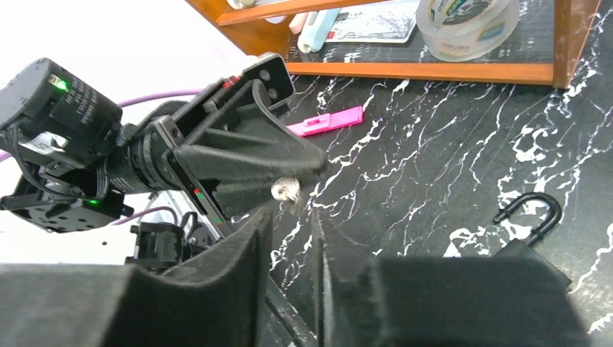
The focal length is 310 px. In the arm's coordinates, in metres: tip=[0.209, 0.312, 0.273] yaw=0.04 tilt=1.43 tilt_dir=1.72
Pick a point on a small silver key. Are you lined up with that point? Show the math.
Small silver key: pixel (285, 189)
Spot straight below the gripper: (442, 289)
Error right in the image ≈ -0.010 m
Error up in the image ≈ 0.019 m
Image right, in the arm's axes = (cos(yaw), sin(yaw)) = (cos(0.04), sin(0.04)) = (0.999, 0.040)
Image up, in the arm's axes = (-sin(yaw), cos(yaw)) = (-0.040, 0.999)
Move = error right × image right + error up × image up = -0.010 × (0.999, 0.040) + 0.019 × (-0.040, 0.999) = (-0.011, 0.019) m
Target = tip + move = (0.209, 0.312) + (-0.011, 0.019) = (0.198, 0.331) m
Distance to move = √((-0.011)² + 0.019²) = 0.022 m
Lined up (within 0.02 m)? 0.022 ≥ 0.02, so no
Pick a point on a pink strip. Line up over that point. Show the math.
Pink strip: pixel (324, 121)
Spot straight below the gripper: (442, 289)
Error right in the image ≈ -0.117 m
Error up in the image ≈ 0.266 m
Image right, in the arm's axes = (cos(yaw), sin(yaw)) = (cos(0.04), sin(0.04)) = (0.999, 0.040)
Image up, in the arm's axes = (-sin(yaw), cos(yaw)) = (-0.040, 0.999)
Move = error right × image right + error up × image up = -0.117 × (0.999, 0.040) + 0.266 × (-0.040, 0.999) = (-0.128, 0.261) m
Target = tip + move = (0.209, 0.312) + (-0.128, 0.261) = (0.081, 0.573) m
Distance to move = √((-0.128)² + 0.261²) = 0.291 m
Already lined up (within 0.02 m)? 0.291 ≥ 0.02, so no
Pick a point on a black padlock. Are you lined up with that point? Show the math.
Black padlock: pixel (522, 250)
Spot straight below the gripper: (442, 289)
Error right in the image ≈ 0.081 m
Error up in the image ≈ 0.023 m
Image right, in the arm's axes = (cos(yaw), sin(yaw)) = (cos(0.04), sin(0.04)) = (0.999, 0.040)
Image up, in the arm's axes = (-sin(yaw), cos(yaw)) = (-0.040, 0.999)
Move = error right × image right + error up × image up = 0.081 × (0.999, 0.040) + 0.023 × (-0.040, 0.999) = (0.080, 0.026) m
Target = tip + move = (0.209, 0.312) + (0.080, 0.026) = (0.289, 0.338) m
Distance to move = √(0.080² + 0.026²) = 0.084 m
Lined up (within 0.02 m)? 0.084 ≥ 0.02, so no
